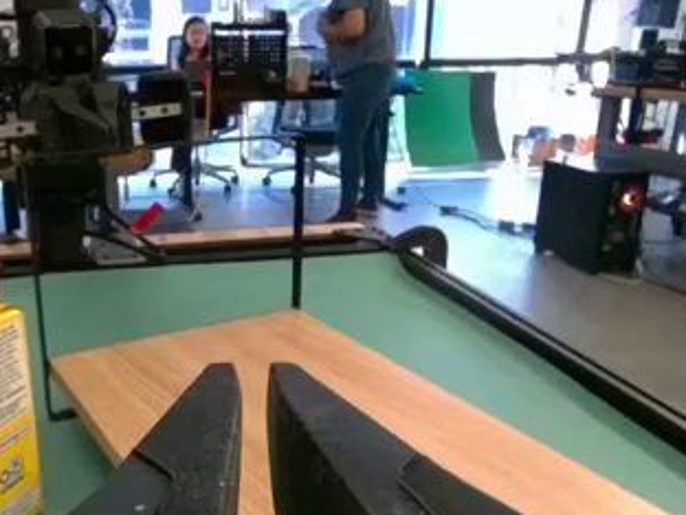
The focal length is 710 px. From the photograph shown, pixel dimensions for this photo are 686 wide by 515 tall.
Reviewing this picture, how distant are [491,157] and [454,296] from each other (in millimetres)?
2835

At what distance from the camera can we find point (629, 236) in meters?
2.616

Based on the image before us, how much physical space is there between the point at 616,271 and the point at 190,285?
7.326 feet

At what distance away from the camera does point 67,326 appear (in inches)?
22.92

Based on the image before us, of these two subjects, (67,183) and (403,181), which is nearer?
(67,183)

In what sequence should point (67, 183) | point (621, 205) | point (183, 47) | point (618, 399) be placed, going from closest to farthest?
point (618, 399) < point (67, 183) < point (621, 205) < point (183, 47)

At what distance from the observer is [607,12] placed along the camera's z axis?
311.1 cm

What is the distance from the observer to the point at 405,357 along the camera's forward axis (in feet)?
1.836

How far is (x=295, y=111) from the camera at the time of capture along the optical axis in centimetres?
314.1

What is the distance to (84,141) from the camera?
508mm

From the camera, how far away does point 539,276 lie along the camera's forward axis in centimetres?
269.8

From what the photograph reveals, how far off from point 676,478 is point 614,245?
2.297 m

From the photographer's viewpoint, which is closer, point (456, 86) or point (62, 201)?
point (62, 201)

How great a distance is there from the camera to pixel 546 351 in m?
0.576

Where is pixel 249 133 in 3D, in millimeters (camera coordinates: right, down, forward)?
(-399, -523, 3046)

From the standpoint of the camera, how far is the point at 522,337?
60.1 cm

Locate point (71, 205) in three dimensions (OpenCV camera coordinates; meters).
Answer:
(-0.264, -0.051, 0.674)

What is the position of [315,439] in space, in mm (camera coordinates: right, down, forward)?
(-3, 20, 80)

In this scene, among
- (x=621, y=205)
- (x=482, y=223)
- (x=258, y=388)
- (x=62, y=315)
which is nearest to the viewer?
(x=258, y=388)

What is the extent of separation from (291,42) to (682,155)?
4.898 feet

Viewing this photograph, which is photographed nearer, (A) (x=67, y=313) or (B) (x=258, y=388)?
(B) (x=258, y=388)

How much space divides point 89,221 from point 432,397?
1.409ft

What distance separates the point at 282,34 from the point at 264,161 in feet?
1.883
